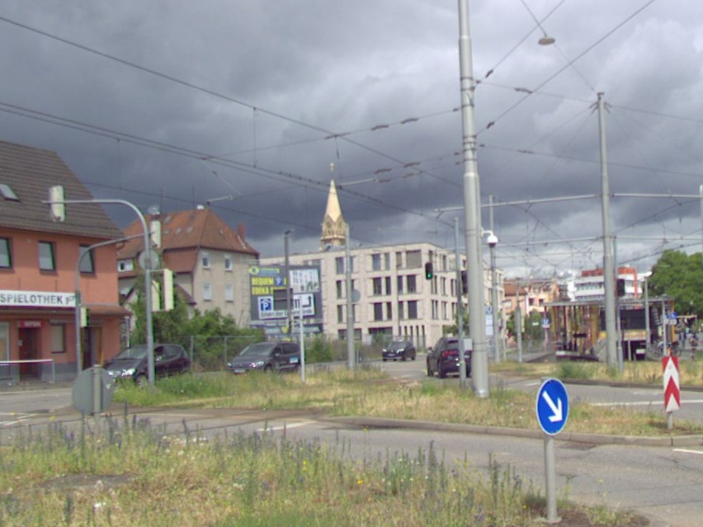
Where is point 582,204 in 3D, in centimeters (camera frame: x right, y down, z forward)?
(881, -218, 3087)

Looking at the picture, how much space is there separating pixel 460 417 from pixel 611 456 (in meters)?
4.06

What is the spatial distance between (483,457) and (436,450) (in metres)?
0.93

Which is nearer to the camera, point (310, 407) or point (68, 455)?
point (68, 455)

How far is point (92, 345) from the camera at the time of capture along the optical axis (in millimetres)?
39358

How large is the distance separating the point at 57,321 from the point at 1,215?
486 centimetres

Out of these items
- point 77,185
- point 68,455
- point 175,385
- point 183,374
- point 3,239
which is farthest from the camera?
point 77,185

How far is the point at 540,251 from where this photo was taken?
103 feet

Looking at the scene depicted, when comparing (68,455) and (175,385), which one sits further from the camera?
(175,385)

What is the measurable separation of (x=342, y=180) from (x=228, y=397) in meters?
7.77

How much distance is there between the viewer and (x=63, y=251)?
38413 millimetres

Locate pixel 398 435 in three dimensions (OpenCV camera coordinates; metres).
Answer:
(0.77, 2.70, 13.11)

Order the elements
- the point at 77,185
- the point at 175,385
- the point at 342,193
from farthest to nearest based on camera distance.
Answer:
the point at 77,185 > the point at 175,385 > the point at 342,193

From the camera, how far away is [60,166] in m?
43.3

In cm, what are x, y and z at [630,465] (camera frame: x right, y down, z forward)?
(329, 231, 933)

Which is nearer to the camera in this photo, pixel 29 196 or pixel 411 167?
pixel 411 167

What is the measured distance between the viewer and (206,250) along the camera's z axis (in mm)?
80084

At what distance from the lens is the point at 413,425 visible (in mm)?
13409

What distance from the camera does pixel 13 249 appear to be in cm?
3624

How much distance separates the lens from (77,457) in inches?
350

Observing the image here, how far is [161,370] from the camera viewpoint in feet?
92.7

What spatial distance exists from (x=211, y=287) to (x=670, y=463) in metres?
73.4

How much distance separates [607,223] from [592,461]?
2190 centimetres
